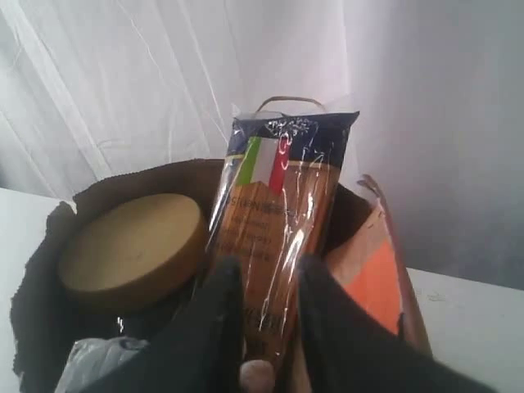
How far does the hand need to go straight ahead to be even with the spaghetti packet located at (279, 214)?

around 11.9 cm

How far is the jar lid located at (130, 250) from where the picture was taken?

around 24.7 cm

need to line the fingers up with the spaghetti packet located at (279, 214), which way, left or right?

right

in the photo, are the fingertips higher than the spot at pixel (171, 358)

yes

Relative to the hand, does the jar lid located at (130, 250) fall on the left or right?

left

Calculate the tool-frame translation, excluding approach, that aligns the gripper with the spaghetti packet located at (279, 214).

right: 1.1 cm, down: 3.0 cm

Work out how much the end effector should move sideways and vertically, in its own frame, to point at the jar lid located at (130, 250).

left: 8.0 cm, down: 5.3 cm

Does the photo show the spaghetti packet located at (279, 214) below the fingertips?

no

